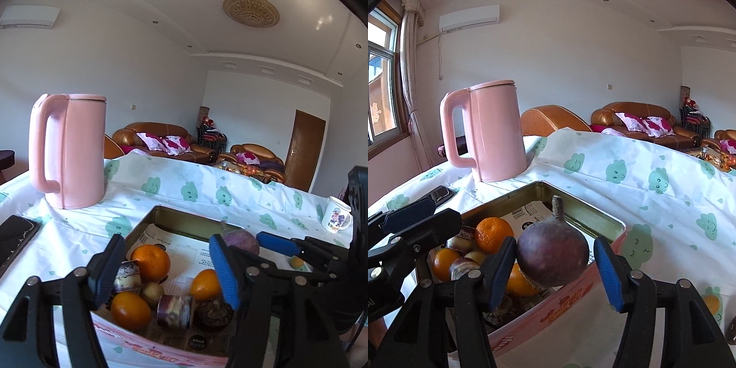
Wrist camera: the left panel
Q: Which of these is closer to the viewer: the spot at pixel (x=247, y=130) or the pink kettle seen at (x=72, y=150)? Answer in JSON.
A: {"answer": "pink kettle seen at (x=72, y=150)"}
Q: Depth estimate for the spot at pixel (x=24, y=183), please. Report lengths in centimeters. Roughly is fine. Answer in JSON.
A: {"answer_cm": 26}
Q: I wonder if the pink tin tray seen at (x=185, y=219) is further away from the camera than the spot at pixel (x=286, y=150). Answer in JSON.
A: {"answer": false}
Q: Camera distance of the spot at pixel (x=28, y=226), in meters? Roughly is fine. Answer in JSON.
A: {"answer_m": 0.18}
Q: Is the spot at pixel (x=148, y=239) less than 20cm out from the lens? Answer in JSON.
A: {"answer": false}
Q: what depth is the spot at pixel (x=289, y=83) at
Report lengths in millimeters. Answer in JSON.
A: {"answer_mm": 3334}
